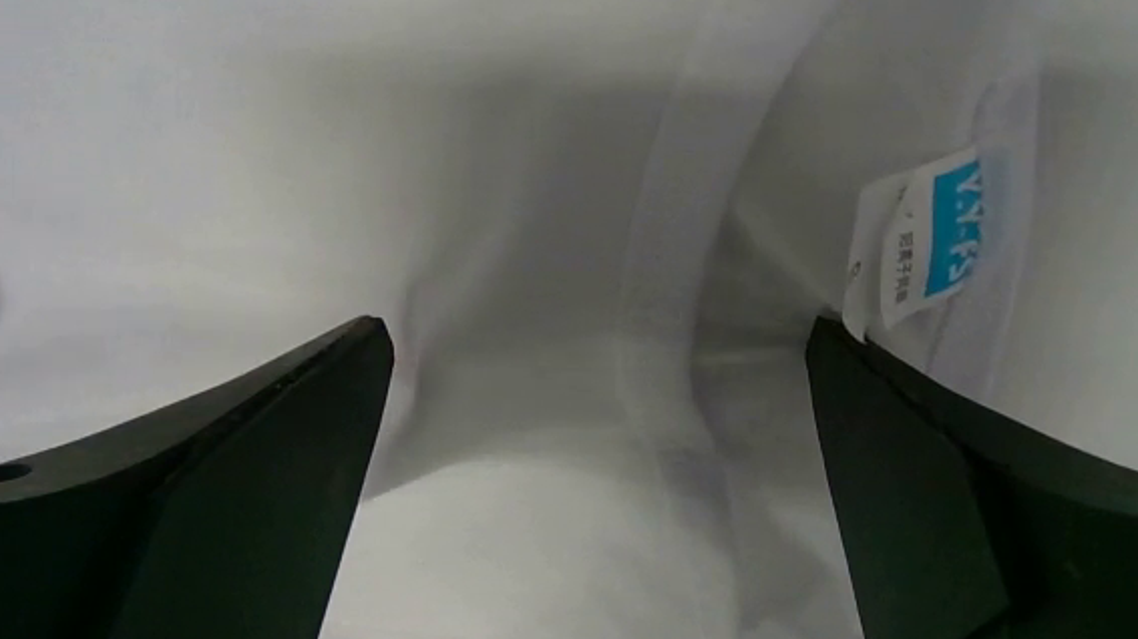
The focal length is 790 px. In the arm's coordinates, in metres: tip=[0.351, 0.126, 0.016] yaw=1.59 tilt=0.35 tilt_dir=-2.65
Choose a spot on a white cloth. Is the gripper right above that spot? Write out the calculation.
White cloth: at (423, 43)
Where the gripper would land: (600, 331)
Offset right in the picture: about -0.029 m
Offset up in the picture: about 0.054 m
Picture right, in the arm's axes = (cos(yaw), sin(yaw)) = (cos(1.59), sin(1.59)) = (-0.019, 1.000)
Picture up, in the arm's axes = (-sin(yaw), cos(yaw)) = (-1.000, -0.019)
Move = offset right * picture right + offset up * picture up = -0.029 * (-0.019, 1.000) + 0.054 * (-1.000, -0.019) = (-0.053, -0.030) m
Goal = tip + move = (0.351, 0.126) + (-0.053, -0.030) = (0.298, 0.096) m
Length of the move = sqrt((-0.053)^2 + (-0.030)^2) = 0.061 m
Lined up (within 0.02 m)? 0.061 >= 0.02, so no
